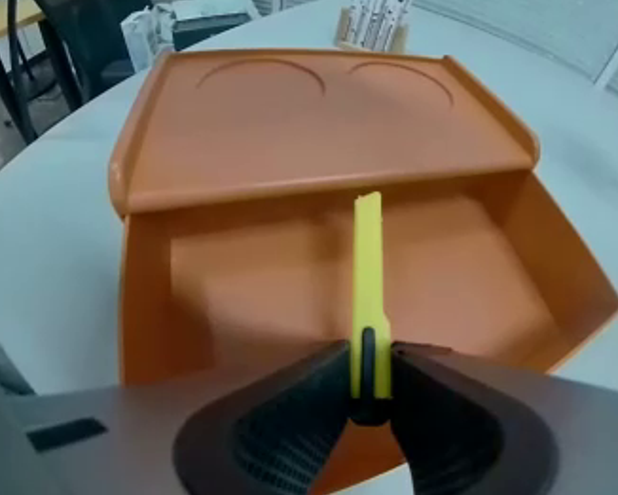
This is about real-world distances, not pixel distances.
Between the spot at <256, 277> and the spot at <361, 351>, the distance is eight centimetres.
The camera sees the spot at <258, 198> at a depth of fourteen centimetres.
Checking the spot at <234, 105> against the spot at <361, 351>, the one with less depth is the spot at <361, 351>.
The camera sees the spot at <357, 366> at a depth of eleven centimetres.
